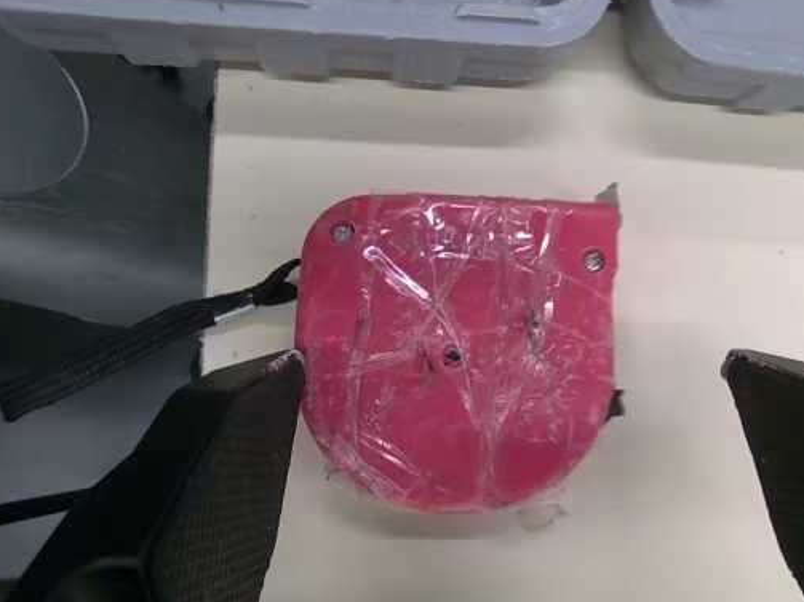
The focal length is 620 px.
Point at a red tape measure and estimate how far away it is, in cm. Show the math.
Position in the image: (462, 348)
Edge pixels: (455, 196), (463, 512)
Size in pixels = sqrt((463 - 455)^2 + (512 - 196)^2) = 316 px
Physical size ≈ 5.5 cm
Depth = focal length * physical size / size in pixels = 620 * 5.5 / 316 = 10.8 cm
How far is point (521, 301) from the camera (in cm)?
10.9
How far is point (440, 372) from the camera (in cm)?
10.6
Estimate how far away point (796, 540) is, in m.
0.08
